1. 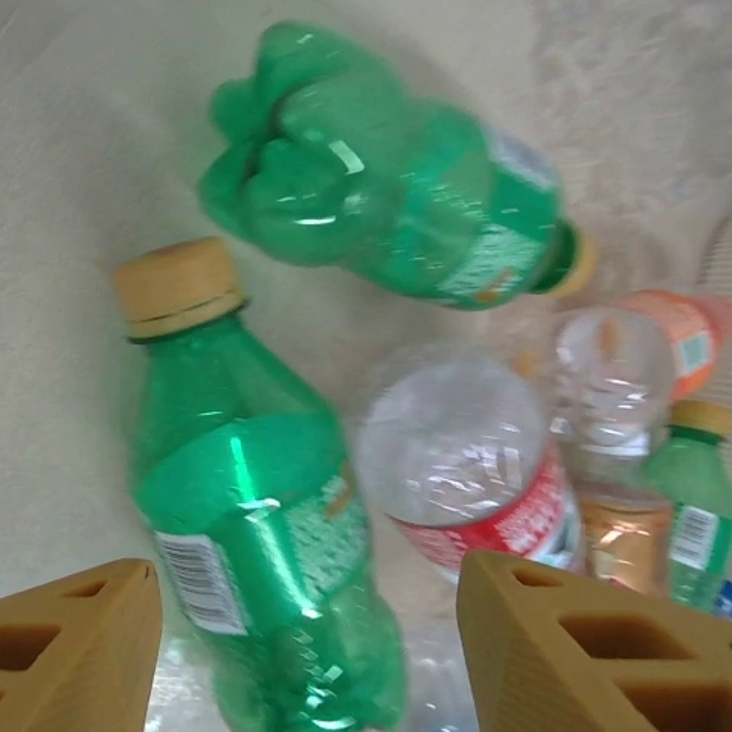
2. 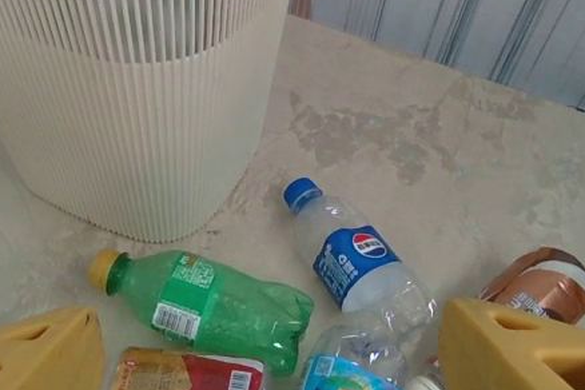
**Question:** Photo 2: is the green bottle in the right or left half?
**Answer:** left

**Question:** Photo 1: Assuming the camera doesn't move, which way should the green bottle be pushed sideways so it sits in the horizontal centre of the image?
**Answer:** right

